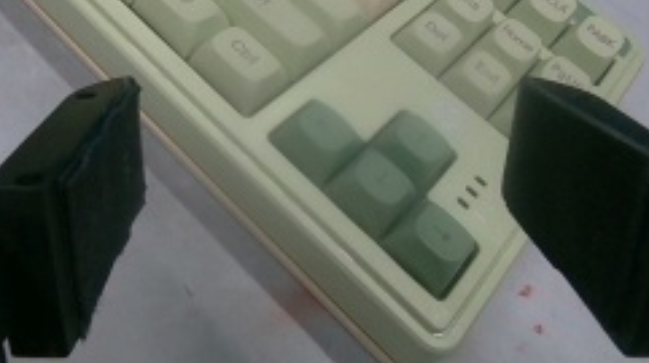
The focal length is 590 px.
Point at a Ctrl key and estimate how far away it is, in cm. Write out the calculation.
Pixel: (235, 63)
Opposite edges: (210, 37), (270, 98)
Apparent span = sqrt((270 - 210)^2 + (98 - 37)^2) = 86 px
Real span: about 2.3 cm
Distance from the camera = focal length * real span / apparent span = 590 * 2.3 / 86 = 15.8 cm
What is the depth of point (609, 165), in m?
0.076
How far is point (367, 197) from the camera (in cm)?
14.1
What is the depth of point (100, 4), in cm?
16.1
